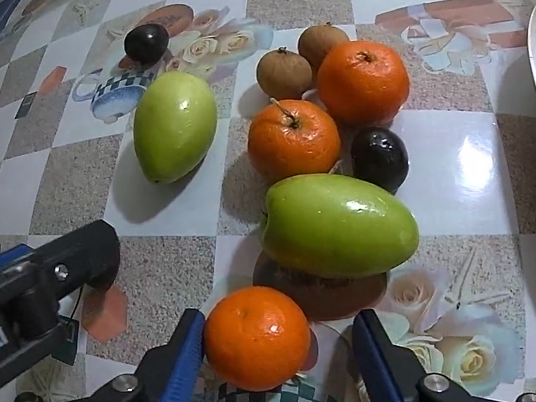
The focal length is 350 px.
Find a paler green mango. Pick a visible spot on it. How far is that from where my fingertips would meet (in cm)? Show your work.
Where the fingertips would meet: pixel (279, 324), depth ≈ 12.9 cm
Paler green mango: pixel (326, 224), depth ≈ 10.7 cm
Ahead = object depth - fingertip depth = 10.7 - 12.9 = -2.2 cm
Right of the fingertips ≈ 1.5 cm
Down from the fingertips ≈ -3.8 cm
Distance = √(ahead² + right² + down²) = √((-2.2)² + 1.5² + (-3.8)²) = 4.6 cm
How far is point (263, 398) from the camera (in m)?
0.124
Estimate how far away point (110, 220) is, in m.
0.164
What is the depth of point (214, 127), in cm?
14.9
